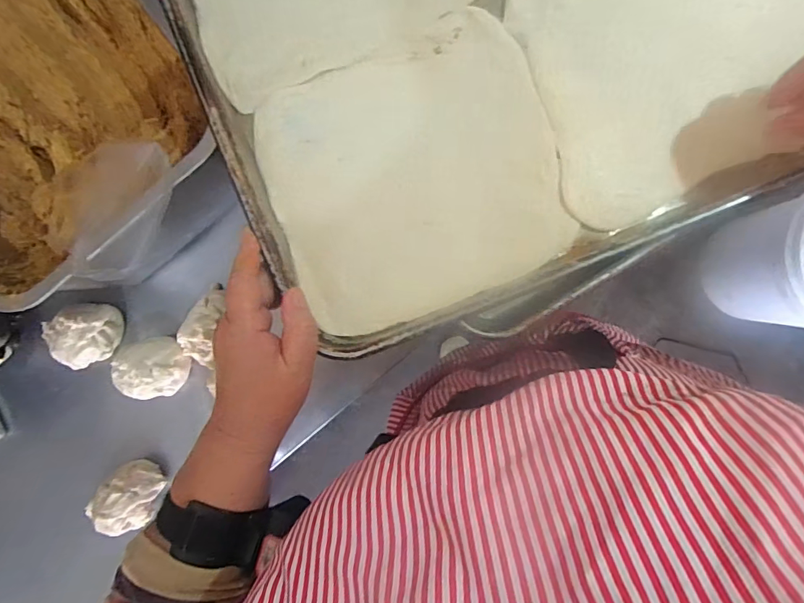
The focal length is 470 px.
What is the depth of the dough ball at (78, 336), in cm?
49.9
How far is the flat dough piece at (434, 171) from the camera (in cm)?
32.6
